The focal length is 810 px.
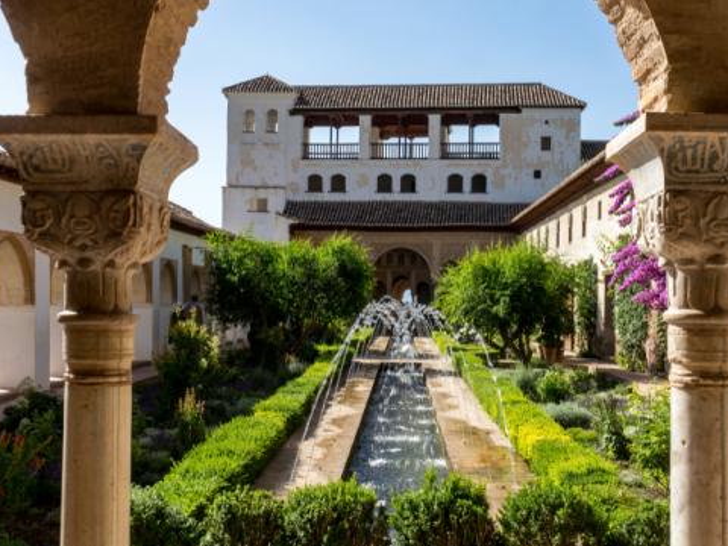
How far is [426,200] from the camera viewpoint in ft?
134

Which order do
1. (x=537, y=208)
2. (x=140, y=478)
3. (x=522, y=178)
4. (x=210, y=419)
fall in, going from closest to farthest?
(x=140, y=478) < (x=210, y=419) < (x=537, y=208) < (x=522, y=178)

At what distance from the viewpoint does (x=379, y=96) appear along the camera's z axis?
41.5m

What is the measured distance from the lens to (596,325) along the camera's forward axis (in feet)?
82.0

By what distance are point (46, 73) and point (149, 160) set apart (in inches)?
20.1

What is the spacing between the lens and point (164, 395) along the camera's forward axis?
14.2 meters

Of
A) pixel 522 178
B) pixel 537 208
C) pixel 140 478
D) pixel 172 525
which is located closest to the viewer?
pixel 172 525

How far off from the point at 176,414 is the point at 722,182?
415 inches

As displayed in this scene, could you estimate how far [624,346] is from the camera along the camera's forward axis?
21072mm

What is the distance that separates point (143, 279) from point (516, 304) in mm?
9837

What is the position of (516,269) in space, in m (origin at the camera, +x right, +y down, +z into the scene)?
(3.74, -0.09, 19.76)

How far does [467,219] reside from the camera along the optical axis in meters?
38.8

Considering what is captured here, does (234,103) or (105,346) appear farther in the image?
(234,103)

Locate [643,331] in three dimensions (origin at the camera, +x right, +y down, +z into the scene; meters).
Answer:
(6.91, 1.44, 19.80)

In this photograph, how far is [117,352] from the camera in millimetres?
3290

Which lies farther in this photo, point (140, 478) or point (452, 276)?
point (452, 276)

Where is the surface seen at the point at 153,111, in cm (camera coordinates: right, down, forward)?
(-86, -66, 334)

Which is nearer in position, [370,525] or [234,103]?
[370,525]

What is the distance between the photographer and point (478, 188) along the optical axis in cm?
4108

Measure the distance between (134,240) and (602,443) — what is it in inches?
338

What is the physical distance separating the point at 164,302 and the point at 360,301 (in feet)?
19.5

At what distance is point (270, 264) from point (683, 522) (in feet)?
62.7

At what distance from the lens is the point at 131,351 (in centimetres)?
336
